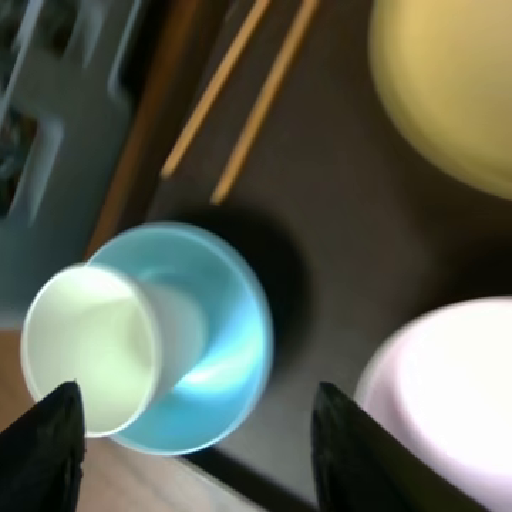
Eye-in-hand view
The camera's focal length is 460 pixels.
What is the remaining forward travel for the fingers to reach the blue bowl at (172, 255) in m? 0.165 m
Is the blue bowl to the gripper's left or to its right? left
